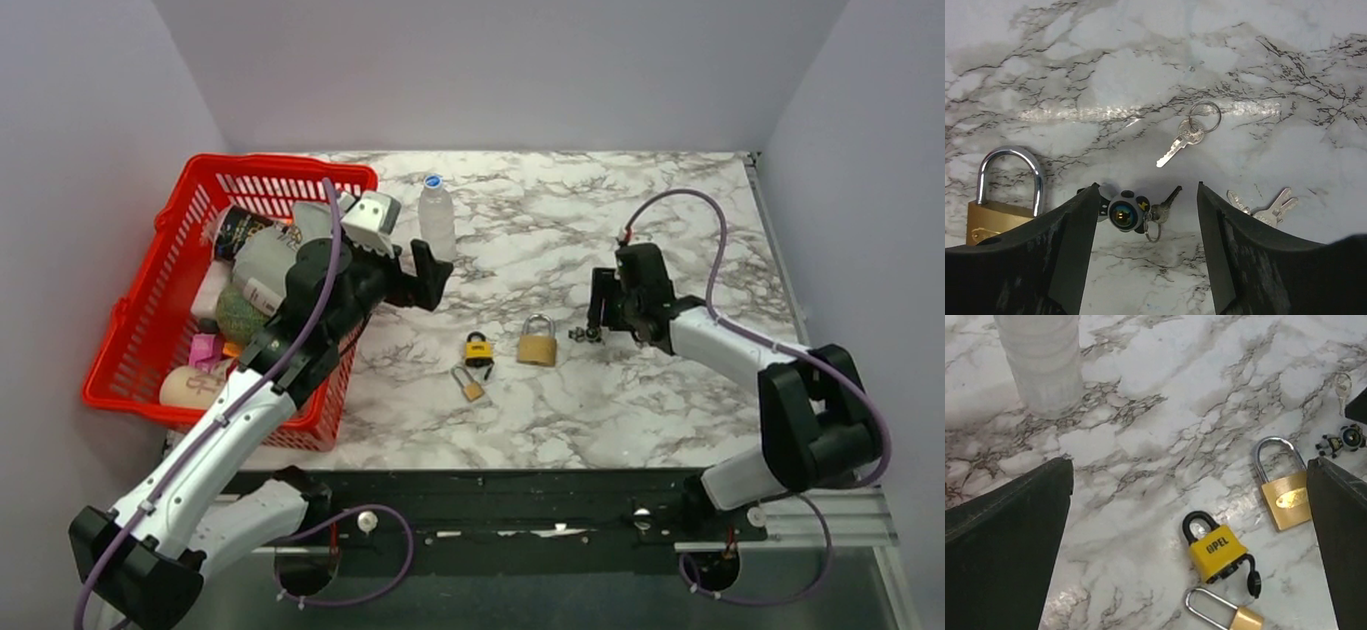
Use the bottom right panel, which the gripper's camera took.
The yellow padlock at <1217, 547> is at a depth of 15 inches.
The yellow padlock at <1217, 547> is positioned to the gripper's right.
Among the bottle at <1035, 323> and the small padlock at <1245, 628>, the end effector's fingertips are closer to the bottle.
